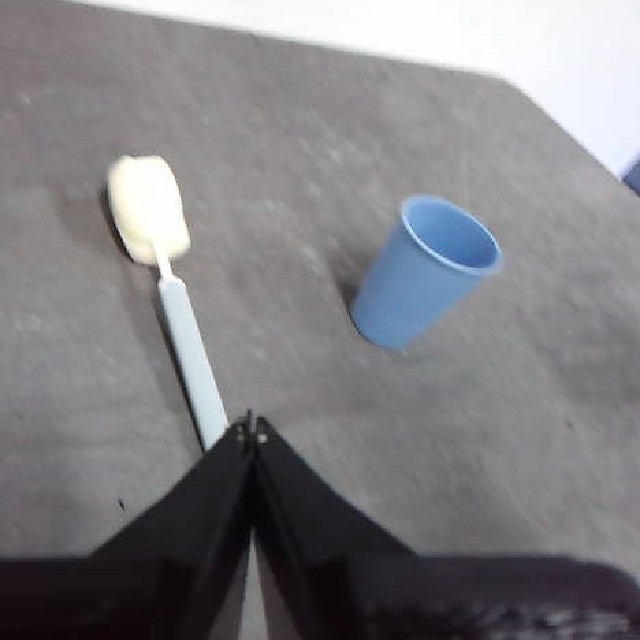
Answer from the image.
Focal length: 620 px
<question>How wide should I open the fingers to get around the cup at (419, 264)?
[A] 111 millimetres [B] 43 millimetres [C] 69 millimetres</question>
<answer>[C]</answer>
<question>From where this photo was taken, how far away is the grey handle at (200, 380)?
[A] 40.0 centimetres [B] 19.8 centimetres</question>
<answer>[A]</answer>
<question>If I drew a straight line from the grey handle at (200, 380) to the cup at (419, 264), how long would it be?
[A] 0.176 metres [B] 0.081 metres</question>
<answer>[A]</answer>
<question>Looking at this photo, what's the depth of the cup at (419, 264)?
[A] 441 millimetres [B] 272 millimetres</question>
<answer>[A]</answer>
